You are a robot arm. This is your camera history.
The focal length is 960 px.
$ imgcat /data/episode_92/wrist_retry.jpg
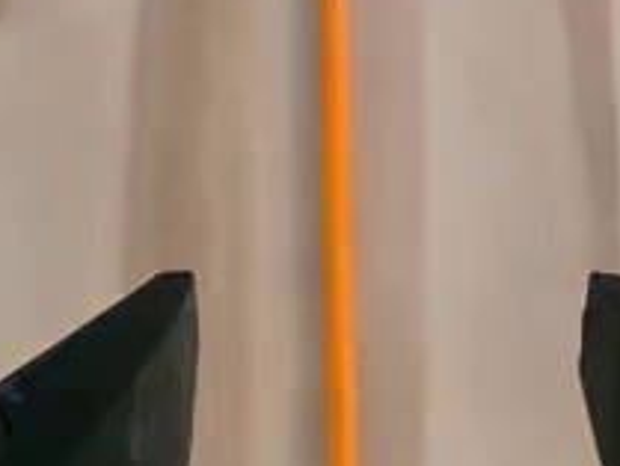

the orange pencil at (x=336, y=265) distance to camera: 24.5 cm
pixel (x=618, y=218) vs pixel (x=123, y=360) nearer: pixel (x=123, y=360)
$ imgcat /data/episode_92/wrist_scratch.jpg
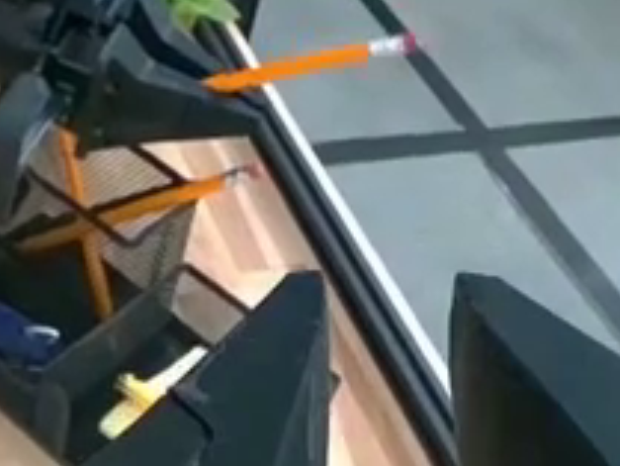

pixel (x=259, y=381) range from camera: 7.8 cm
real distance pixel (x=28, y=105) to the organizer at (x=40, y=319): 16.4 cm
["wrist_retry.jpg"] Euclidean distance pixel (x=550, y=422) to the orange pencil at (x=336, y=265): 6.4 cm
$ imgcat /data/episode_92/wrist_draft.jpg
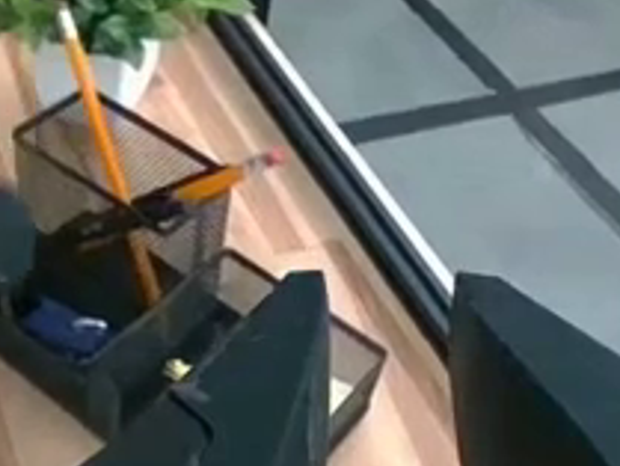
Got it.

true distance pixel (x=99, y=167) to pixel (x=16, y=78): 20.3 cm
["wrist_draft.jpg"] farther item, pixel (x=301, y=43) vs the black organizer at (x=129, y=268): pixel (x=301, y=43)
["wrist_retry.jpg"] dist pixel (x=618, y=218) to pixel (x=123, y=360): 18.0 cm
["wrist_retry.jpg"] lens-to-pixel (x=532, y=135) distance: 24.1 cm
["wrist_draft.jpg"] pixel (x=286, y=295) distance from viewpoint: 9.9 cm
